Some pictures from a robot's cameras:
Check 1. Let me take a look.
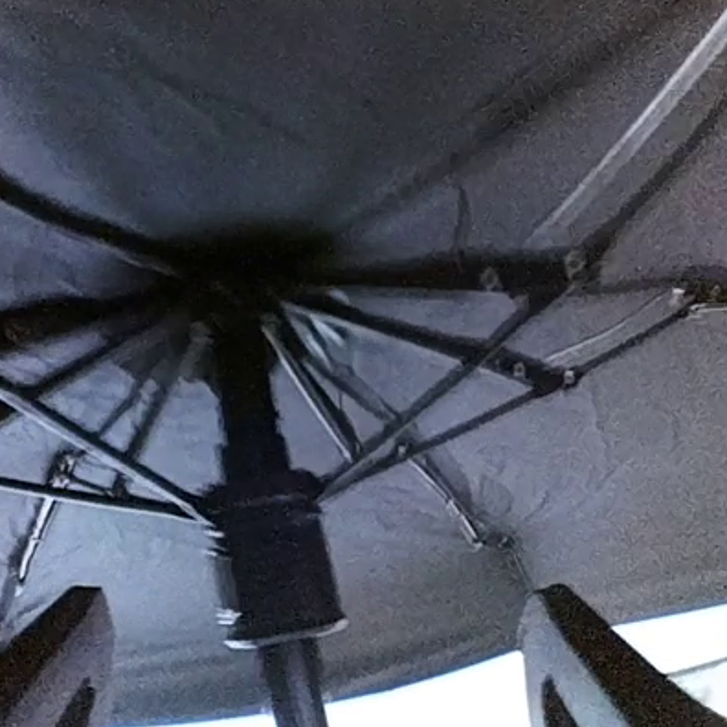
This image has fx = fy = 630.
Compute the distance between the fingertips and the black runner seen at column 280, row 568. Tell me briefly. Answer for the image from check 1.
My estimate: 12 millimetres.
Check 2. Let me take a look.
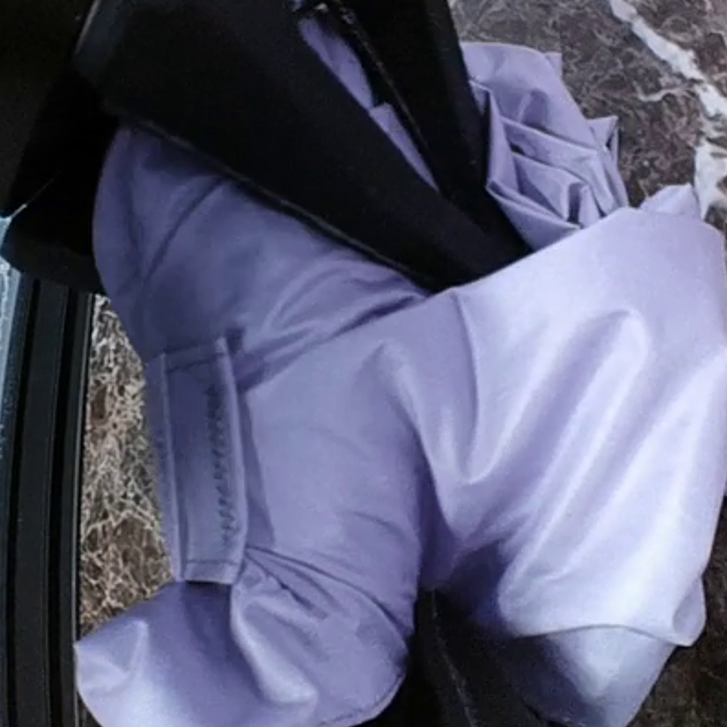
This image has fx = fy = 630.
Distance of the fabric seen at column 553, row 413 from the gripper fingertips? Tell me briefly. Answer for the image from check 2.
Around 51 millimetres, I'd say.
